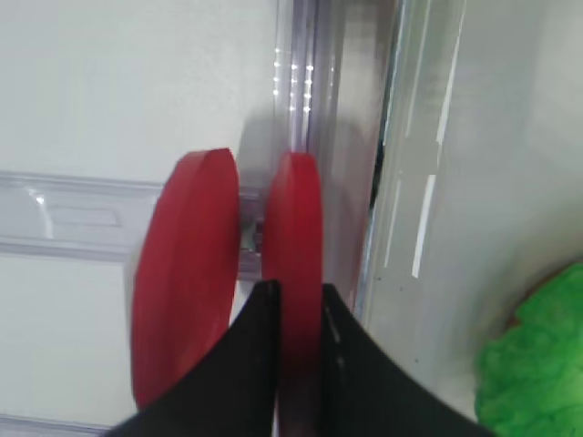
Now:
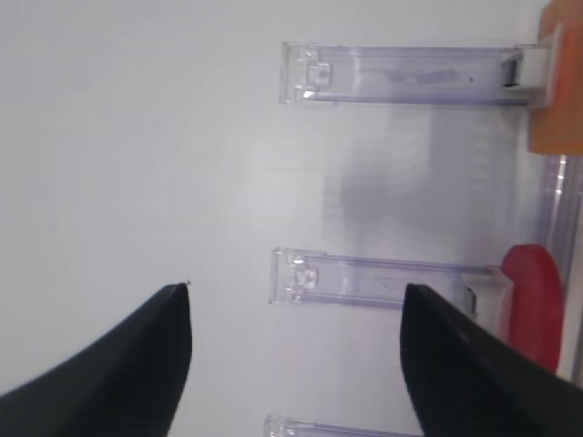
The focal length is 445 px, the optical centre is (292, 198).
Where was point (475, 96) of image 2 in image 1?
out of view
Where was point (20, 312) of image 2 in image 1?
out of view
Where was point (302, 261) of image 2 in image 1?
out of view
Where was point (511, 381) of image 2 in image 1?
on the gripper
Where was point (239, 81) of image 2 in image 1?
out of view
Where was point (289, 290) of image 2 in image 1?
out of view
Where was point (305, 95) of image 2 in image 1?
out of view
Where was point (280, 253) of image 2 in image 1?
out of view
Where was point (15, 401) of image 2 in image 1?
on the gripper
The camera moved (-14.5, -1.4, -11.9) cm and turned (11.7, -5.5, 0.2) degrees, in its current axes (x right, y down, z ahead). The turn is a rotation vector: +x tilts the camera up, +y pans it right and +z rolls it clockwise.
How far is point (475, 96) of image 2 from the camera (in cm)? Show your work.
In image 1: out of view, so can't triangulate
Depth by eye ≈ 27.9 cm
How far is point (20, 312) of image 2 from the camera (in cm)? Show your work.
In image 1: out of view, so can't triangulate
Depth by eye ≈ 34.9 cm
